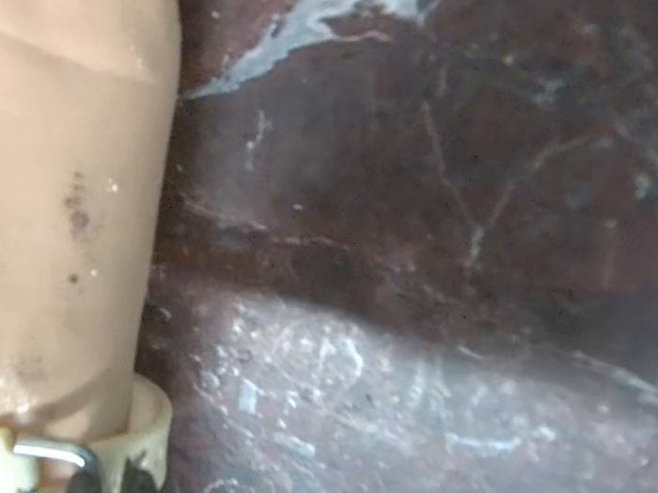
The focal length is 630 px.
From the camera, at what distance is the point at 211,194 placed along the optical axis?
12.2cm

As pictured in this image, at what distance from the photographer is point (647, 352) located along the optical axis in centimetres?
11.8

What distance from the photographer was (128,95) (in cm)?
9.6

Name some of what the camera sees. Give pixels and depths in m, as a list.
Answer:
- shiny metal buckle [50,450]: 0.100 m

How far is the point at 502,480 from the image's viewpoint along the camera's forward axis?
131 millimetres

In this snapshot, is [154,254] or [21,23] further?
[154,254]

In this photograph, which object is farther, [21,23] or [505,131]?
[505,131]

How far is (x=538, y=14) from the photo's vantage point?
103mm

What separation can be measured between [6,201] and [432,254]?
7.1 cm

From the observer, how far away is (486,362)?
0.123 metres

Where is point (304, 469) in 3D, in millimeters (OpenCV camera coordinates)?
(-7, 40, 139)

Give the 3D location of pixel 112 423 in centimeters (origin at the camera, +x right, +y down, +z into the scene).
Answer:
(-3.7, 2.9, 10.9)

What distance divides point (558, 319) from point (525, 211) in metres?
0.017

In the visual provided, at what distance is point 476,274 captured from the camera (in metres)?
0.118

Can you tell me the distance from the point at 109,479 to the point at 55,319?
2.5cm

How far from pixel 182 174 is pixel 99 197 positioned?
0.087 ft

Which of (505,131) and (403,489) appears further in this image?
(403,489)

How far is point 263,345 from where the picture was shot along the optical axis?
13.1 centimetres
